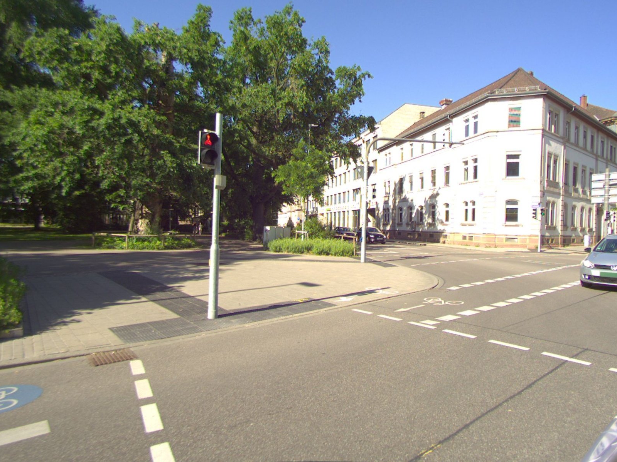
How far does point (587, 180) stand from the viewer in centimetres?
3705

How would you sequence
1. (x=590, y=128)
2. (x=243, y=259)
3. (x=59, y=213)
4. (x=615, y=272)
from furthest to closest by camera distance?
(x=59, y=213) → (x=590, y=128) → (x=243, y=259) → (x=615, y=272)

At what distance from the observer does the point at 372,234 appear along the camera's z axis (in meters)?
32.3

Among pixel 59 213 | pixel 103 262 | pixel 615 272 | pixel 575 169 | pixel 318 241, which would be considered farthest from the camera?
pixel 59 213

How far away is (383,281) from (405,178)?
37.8m

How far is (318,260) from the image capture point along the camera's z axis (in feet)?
50.7

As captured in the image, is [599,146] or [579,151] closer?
[579,151]

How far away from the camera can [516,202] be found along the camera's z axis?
3061cm

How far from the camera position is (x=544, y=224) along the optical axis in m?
30.0

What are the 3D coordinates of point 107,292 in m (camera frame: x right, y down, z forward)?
(-4.21, 1.23, 8.16)

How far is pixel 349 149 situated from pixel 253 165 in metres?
9.35

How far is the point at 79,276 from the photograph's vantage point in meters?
9.82

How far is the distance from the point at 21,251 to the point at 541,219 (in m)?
33.2

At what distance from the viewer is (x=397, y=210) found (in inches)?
1911

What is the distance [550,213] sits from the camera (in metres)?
31.4

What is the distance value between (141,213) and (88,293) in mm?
17364

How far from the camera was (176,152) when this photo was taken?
87.5 feet

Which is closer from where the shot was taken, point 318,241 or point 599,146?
point 318,241

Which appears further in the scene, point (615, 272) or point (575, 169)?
point (575, 169)

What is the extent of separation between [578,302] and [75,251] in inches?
710

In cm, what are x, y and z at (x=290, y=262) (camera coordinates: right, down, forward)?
(-65, 114, 1451)

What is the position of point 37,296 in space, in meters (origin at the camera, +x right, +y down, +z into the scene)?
(-5.19, 1.21, 7.51)

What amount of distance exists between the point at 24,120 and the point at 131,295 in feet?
45.7
